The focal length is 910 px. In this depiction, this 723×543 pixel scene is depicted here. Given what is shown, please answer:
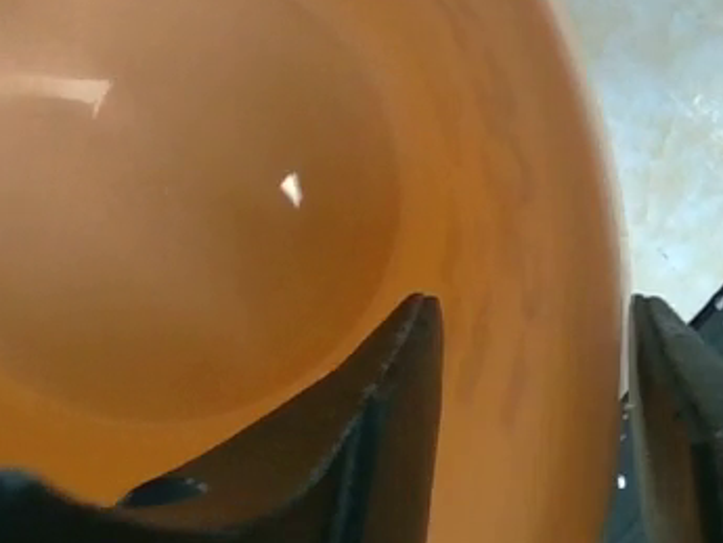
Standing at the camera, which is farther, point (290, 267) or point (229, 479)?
point (290, 267)

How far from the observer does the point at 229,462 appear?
85 mm

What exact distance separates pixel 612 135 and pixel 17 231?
238 mm

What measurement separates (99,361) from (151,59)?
77mm

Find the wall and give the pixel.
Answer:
(533, 336)

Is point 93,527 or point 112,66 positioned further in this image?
point 112,66

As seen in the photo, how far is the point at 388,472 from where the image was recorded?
0.318 ft

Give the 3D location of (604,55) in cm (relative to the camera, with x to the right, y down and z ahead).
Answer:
(10.3, -9.2, 36.9)

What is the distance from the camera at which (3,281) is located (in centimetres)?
25.1

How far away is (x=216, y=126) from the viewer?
0.237 m

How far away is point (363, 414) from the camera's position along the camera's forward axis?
0.310 feet

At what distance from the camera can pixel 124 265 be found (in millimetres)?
245

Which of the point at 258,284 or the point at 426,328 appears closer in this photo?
the point at 426,328

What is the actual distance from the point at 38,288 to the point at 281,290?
62 mm

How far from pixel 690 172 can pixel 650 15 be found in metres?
0.072

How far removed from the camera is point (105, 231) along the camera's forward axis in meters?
0.245

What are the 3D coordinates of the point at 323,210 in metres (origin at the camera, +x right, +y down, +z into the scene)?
(-0.009, -0.016, 0.235)

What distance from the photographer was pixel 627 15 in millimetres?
366
